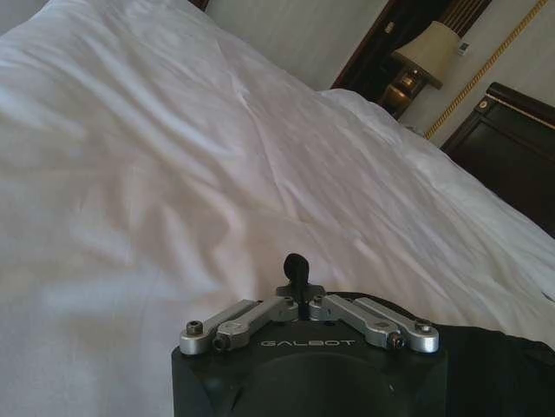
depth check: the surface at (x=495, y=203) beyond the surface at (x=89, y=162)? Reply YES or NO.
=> YES.
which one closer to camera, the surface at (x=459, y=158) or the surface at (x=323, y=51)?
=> The surface at (x=459, y=158).
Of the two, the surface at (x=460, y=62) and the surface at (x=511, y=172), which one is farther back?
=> The surface at (x=460, y=62).
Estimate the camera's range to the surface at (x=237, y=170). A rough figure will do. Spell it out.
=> Thirty-eight centimetres.
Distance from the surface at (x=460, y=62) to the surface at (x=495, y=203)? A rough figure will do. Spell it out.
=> One hundred ninety centimetres.
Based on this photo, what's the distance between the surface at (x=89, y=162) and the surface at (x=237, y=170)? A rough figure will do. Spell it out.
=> Seventeen centimetres.
